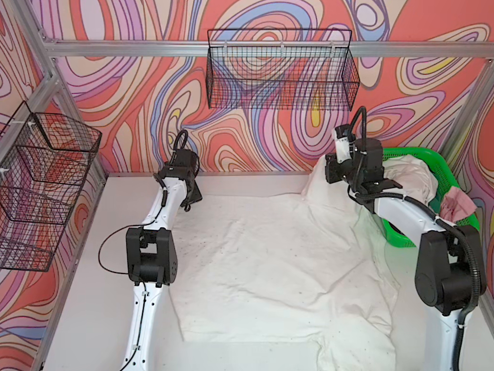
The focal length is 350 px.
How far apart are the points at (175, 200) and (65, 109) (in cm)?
51.4
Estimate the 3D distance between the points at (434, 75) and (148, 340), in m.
1.032
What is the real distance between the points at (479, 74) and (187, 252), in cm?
99.2
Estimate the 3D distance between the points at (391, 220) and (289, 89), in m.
0.543
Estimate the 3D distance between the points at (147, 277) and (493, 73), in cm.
106.6
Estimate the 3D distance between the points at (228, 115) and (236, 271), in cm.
49.1
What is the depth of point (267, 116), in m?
1.118
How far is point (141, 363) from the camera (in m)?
0.677
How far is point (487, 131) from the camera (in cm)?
102.2
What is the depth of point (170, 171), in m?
0.881
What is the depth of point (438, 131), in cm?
116.5
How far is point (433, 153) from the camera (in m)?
1.194
